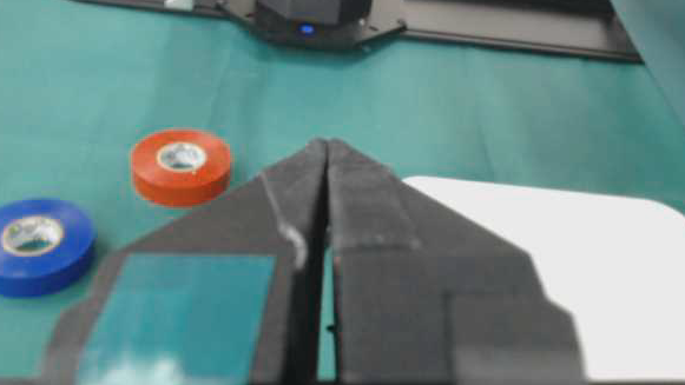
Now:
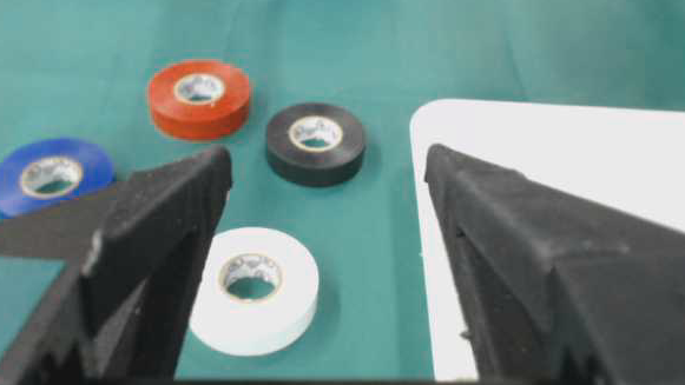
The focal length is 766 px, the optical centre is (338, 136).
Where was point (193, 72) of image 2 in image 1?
[176, 141]
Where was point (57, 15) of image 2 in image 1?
[45, 80]
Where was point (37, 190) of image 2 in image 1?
[17, 247]
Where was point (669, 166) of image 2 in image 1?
[630, 251]
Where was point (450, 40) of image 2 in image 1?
[425, 122]
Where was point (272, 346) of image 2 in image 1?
out of view
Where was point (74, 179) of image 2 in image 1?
[54, 239]
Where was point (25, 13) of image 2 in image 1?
[14, 77]
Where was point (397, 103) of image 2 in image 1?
hidden
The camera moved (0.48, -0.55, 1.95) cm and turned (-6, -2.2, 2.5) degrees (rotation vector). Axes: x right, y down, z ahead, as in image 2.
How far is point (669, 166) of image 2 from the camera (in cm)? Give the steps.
In image 1: (630, 251)
Lens distortion: small
Without the rotation = (630, 251) rotated by (6, 2.2, -2.5) degrees = (664, 158)
Disparity in y = 158 - 166 = -8 px, too small to triangulate
Depth by eye ≈ 53.5 cm
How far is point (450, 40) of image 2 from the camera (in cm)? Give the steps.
In image 1: (425, 122)
Lens distortion: small
Without the rotation = (425, 122) rotated by (6, 2.2, -2.5) degrees = (453, 37)
Disparity in x = 453 - 450 = 3 px, too small to triangulate
Depth by eye ≈ 66.1 cm
